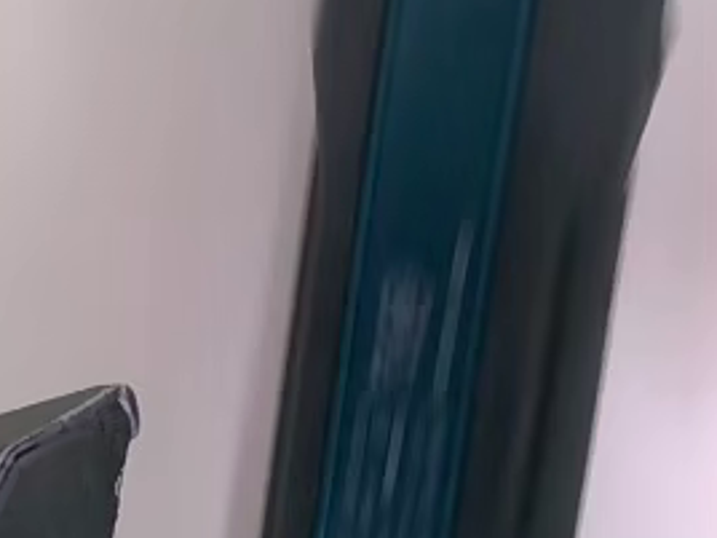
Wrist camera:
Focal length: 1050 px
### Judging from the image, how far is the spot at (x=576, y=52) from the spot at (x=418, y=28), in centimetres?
~1.6 centimetres

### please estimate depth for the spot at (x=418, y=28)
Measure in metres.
~0.107 metres

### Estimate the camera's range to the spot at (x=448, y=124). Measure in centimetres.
~10.6 centimetres

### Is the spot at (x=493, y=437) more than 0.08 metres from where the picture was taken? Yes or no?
yes

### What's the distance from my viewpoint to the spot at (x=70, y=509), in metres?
~0.085 metres

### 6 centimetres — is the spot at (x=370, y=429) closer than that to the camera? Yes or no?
no

